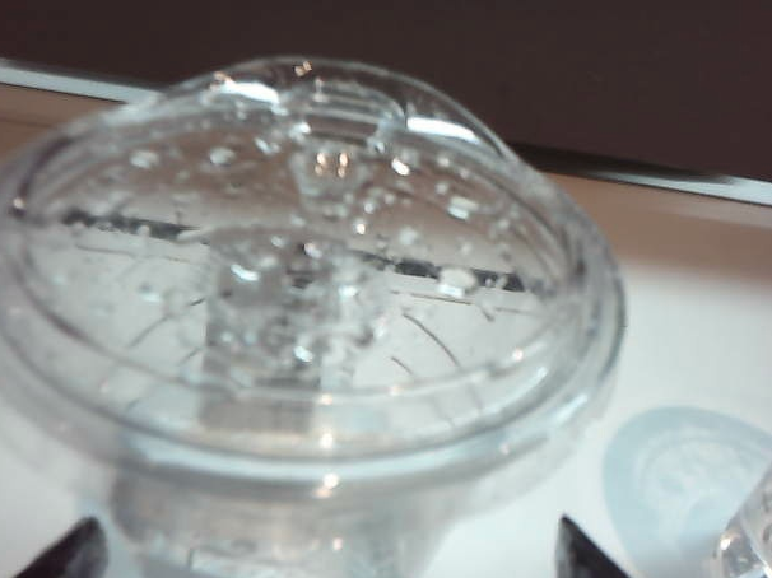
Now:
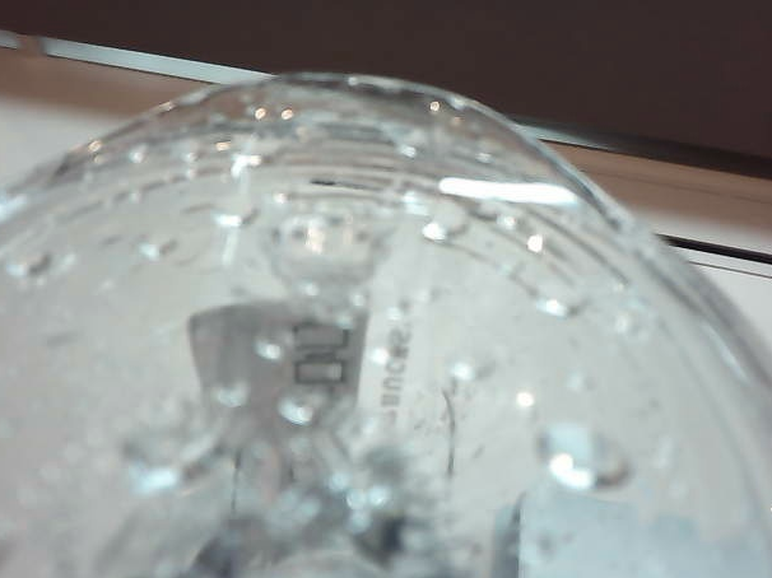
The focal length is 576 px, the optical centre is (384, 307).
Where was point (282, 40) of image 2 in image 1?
out of view
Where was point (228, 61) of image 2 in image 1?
out of view
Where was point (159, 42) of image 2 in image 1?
out of view
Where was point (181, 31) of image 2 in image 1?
out of view
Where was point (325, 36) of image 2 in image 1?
out of view
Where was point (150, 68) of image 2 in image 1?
out of view
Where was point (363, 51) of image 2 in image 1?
out of view
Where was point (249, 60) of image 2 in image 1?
out of view
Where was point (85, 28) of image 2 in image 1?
out of view
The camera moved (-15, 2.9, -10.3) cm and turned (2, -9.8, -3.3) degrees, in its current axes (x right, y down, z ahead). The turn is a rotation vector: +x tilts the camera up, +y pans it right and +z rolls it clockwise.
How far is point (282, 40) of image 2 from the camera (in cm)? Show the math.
In image 1: out of view, so can't triangulate
Depth: about 49.1 cm
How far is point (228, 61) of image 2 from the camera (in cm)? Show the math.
In image 1: out of view, so can't triangulate
Depth: about 51.5 cm
